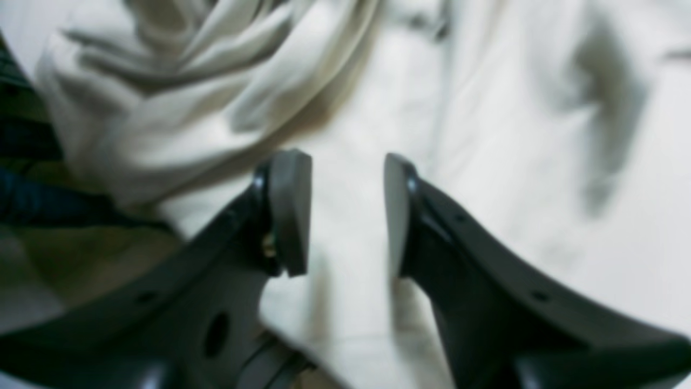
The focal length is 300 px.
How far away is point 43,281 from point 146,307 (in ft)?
5.197

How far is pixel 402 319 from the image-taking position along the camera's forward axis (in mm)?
163

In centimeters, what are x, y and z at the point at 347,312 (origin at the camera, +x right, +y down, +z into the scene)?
(0.1, 6.7, 17.0)

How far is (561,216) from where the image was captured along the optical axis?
0.150 meters

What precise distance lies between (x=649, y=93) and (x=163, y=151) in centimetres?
27.4

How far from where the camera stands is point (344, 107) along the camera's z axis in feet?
0.574

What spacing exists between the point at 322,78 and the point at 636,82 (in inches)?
6.41

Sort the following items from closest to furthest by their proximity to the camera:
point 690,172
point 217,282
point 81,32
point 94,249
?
1. point 217,282
2. point 690,172
3. point 81,32
4. point 94,249

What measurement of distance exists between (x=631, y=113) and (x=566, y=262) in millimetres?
81

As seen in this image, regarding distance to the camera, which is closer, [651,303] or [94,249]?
[651,303]

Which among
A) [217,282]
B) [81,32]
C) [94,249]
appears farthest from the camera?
[94,249]

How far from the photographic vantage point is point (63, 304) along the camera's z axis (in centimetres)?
110.9

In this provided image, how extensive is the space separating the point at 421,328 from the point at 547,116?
131 mm

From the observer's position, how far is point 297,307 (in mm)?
176

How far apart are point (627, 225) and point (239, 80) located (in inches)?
8.89

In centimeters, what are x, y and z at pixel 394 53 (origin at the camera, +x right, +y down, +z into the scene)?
(2.8, -8.1, 17.0)

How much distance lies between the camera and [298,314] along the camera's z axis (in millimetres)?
175

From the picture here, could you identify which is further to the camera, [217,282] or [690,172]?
[690,172]

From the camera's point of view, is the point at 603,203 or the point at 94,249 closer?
the point at 603,203

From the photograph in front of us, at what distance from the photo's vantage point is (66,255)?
44.03 inches

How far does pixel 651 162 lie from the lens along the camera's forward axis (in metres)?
0.143

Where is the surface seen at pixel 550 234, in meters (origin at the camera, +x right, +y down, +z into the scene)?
(0.104, 0.020, 0.151)

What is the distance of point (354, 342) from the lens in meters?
0.168
